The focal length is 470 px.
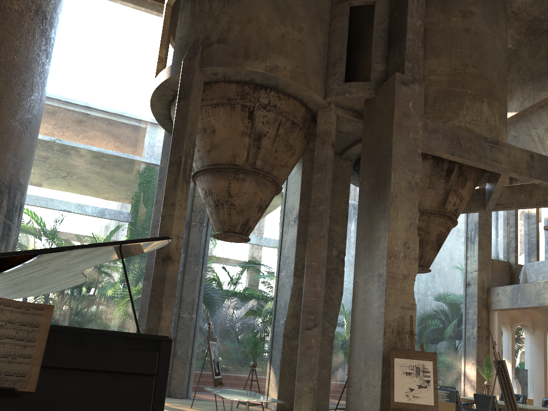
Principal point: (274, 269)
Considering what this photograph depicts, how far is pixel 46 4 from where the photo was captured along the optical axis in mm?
7891

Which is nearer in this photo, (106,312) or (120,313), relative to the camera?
(120,313)

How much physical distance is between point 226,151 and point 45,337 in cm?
848

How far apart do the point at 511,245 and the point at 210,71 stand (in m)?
12.0

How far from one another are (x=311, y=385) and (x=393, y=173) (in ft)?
13.3

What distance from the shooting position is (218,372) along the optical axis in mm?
10270

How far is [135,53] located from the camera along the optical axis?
86.1 ft

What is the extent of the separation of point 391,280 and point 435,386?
5.95ft

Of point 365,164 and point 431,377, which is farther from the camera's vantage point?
point 365,164

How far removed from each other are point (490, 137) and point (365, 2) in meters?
3.96

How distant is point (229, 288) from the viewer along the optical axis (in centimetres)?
4654

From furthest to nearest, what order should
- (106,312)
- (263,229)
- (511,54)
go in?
(263,229) > (106,312) > (511,54)

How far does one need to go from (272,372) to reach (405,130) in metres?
6.32

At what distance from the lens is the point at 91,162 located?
45.5 metres

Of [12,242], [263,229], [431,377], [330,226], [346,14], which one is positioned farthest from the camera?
[263,229]

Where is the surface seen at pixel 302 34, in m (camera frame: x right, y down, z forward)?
(0.54, -4.52, 9.07)

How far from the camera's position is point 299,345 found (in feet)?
29.0

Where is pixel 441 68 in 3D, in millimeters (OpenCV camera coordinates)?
(3707, -4441, 10425)

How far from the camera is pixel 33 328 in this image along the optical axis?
1274mm

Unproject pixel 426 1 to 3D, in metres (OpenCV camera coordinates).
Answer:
(3.50, -6.14, 10.80)

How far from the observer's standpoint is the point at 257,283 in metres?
53.7

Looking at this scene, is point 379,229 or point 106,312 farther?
point 106,312

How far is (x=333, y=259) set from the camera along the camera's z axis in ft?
37.7
